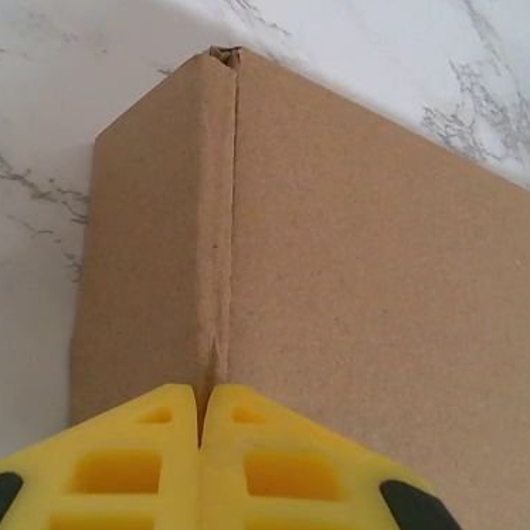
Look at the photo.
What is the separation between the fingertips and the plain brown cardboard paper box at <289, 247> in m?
About 0.037 m.
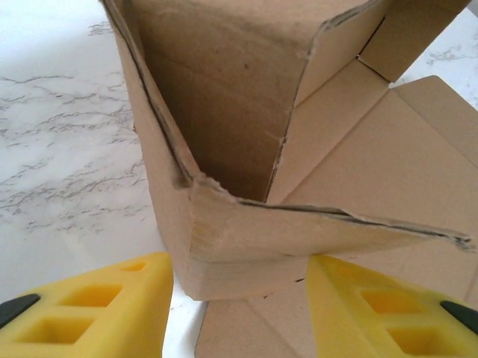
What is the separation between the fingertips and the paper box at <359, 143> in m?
About 0.225 m.
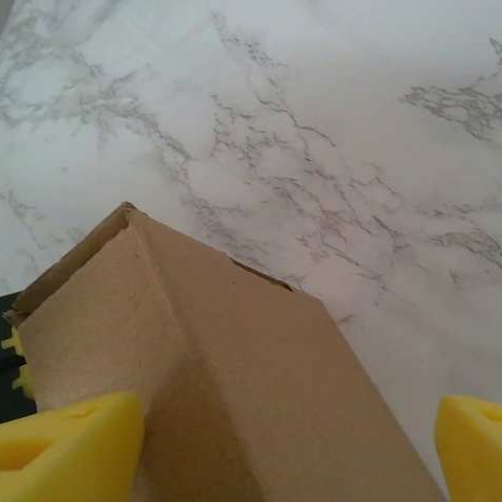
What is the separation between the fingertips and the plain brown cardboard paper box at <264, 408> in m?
About 0.013 m.
